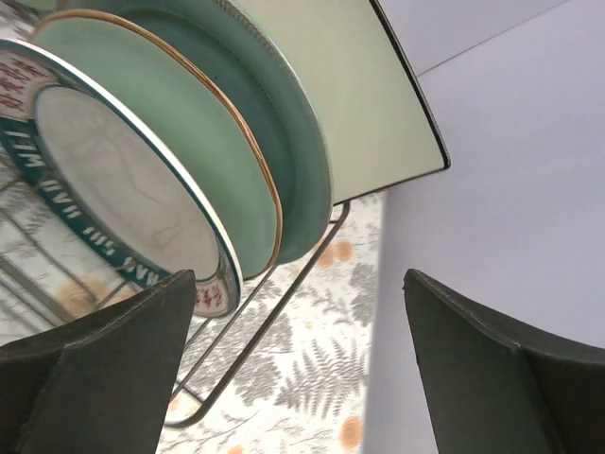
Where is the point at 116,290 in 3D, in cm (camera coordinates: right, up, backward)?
(-16.3, -5.2, -32.3)

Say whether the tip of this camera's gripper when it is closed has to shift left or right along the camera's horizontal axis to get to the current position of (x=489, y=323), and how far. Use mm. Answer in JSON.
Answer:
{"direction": "right", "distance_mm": 47}

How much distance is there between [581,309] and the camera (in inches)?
15.48

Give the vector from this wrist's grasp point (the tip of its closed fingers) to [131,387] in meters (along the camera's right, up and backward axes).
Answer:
(-0.042, -0.021, 0.055)

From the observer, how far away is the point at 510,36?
1.819 ft

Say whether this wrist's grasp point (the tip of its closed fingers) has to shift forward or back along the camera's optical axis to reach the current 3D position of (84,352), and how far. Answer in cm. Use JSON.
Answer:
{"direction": "back", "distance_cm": 7.5}

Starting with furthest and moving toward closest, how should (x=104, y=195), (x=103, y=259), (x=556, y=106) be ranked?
(x=556, y=106)
(x=103, y=259)
(x=104, y=195)

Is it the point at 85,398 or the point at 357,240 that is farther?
the point at 357,240

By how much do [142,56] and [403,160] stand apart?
17.5 cm

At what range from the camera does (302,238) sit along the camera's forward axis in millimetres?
252

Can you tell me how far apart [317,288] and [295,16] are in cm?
32.1

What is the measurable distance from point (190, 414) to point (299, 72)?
31.8 centimetres

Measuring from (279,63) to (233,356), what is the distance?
0.306 metres

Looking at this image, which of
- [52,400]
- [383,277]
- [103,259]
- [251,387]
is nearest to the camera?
[52,400]

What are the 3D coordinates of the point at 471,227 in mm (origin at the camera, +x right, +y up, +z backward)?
(234, 5, -513)

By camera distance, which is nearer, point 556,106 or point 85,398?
point 85,398

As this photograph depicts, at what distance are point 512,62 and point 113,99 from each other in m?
0.577

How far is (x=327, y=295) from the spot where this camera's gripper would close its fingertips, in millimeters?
345

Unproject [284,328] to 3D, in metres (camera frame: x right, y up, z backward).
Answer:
(-0.022, -0.114, -0.434)

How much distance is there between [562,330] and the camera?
40.1 cm

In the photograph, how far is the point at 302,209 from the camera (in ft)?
0.774

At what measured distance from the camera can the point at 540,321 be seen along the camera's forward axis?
41.9 centimetres

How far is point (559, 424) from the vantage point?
0.061 meters

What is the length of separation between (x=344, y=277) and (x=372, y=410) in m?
0.193

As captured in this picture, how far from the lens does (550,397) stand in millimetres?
61

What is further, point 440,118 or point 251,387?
point 440,118

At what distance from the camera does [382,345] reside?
0.551m
